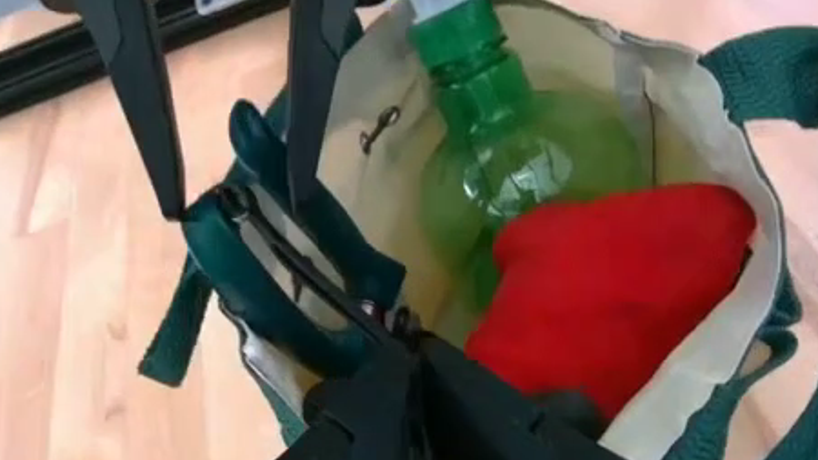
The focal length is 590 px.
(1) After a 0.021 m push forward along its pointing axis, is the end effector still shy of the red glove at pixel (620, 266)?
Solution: Yes
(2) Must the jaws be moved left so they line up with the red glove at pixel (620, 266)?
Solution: No
